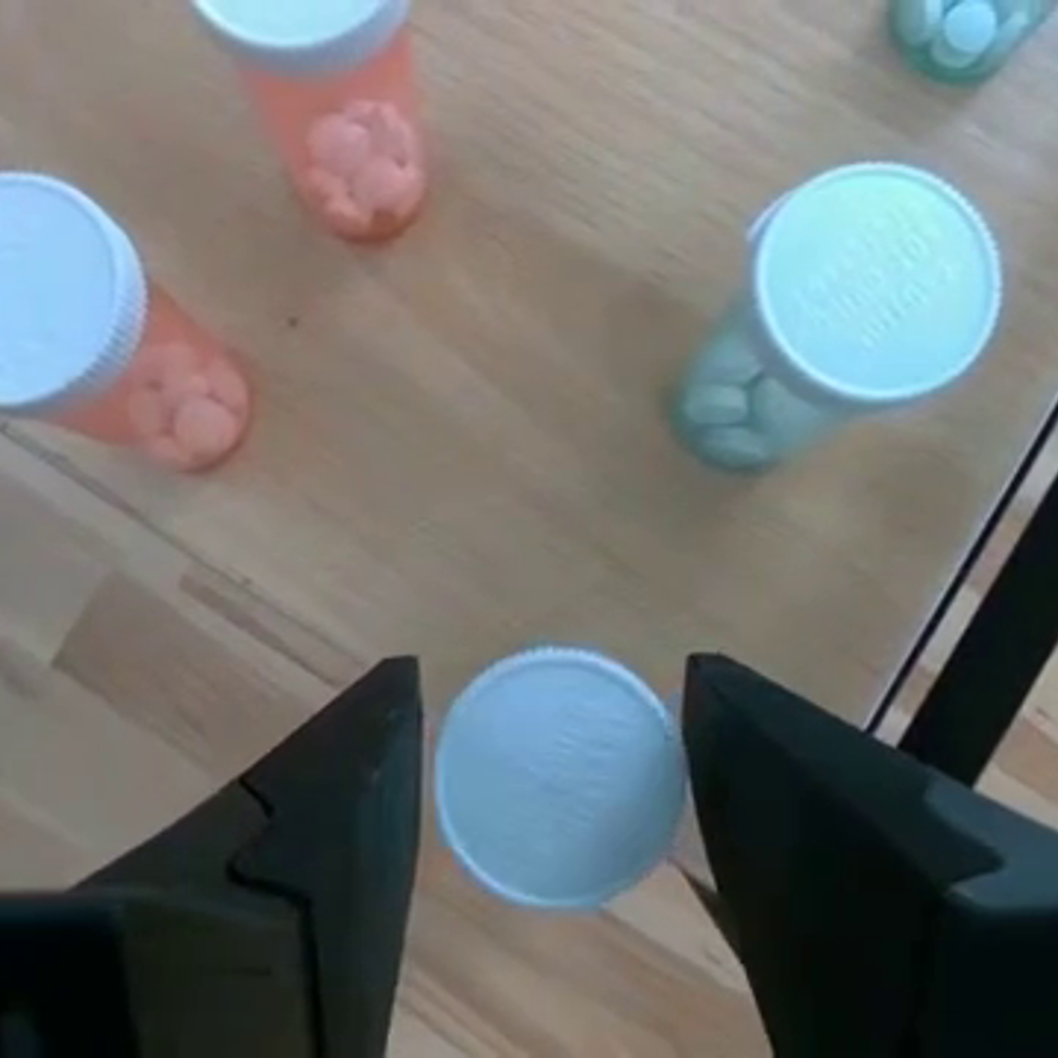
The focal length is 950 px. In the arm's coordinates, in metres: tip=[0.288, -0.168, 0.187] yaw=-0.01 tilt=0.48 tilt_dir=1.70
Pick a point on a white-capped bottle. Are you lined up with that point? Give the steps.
White-capped bottle: pixel (553, 777)
Going straight down, the gripper lands at: (570, 692)
Offset right in the picture ≈ -0.003 m
Offset up in the picture ≈ -0.008 m
Picture right, in the arm's axes = (cos(yaw), sin(yaw)) = (cos(-0.01), sin(-0.01)) = (1.000, -0.010)
Picture up, in the arm's axes = (-sin(yaw), cos(yaw)) = (0.010, 1.000)
Move = offset right × picture right + offset up × picture up = -0.003 × (1.000, -0.010) + (-0.008) × (0.010, 1.000) = (-0.003, -0.008) m
Target = tip + move = (0.288, -0.168) + (-0.003, -0.008) = (0.285, -0.176) m
Distance to move = √((-0.003)² + (-0.008)²) = 0.009 m
Lined up (within 0.02 m)? 0.009 < 0.02, so yes
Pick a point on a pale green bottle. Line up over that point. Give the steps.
Pale green bottle: pixel (856, 295)
Going straight down, the gripper lands at: (570, 692)
Offset right in the picture ≈ 0.030 m
Offset up in the picture ≈ 0.042 m
Picture right, in the arm's axes = (cos(yaw), sin(yaw)) = (cos(-0.01), sin(-0.01)) = (1.000, -0.010)
Picture up, in the arm's axes = (-sin(yaw), cos(yaw)) = (0.010, 1.000)
Move = offset right × picture right + offset up × picture up = 0.030 × (1.000, -0.010) + 0.042 × (0.010, 1.000) = (0.030, 0.042) m
Target = tip + move = (0.288, -0.168) + (0.030, 0.042) = (0.318, -0.126) m
Distance to move = √(0.030² + 0.042²) = 0.052 m
Lined up before the move (within 0.02 m)? 0.052 ≥ 0.02, so no
